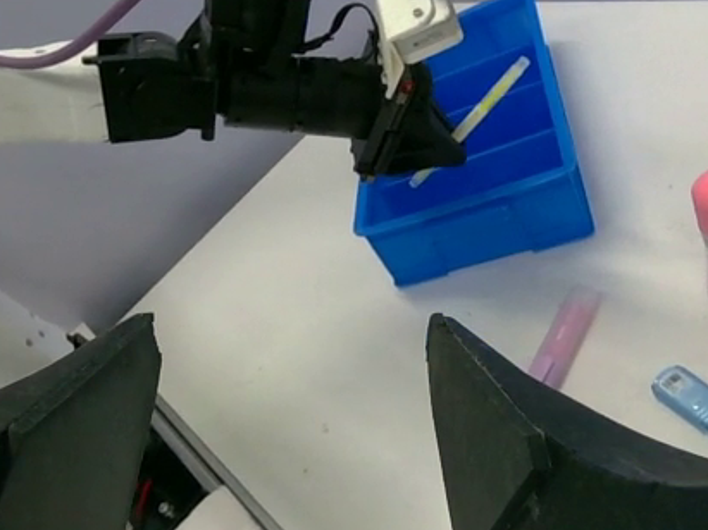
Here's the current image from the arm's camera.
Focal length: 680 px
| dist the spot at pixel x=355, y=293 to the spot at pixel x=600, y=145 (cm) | 28 |
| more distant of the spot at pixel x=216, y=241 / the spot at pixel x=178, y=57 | spot at pixel x=216, y=241 |
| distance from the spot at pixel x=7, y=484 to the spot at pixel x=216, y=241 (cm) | 81 |
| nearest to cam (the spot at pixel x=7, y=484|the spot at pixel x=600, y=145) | spot at pixel x=7, y=484 |
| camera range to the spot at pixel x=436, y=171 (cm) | 66 |
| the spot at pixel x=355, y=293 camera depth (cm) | 68 |
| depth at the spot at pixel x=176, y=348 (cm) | 76 |
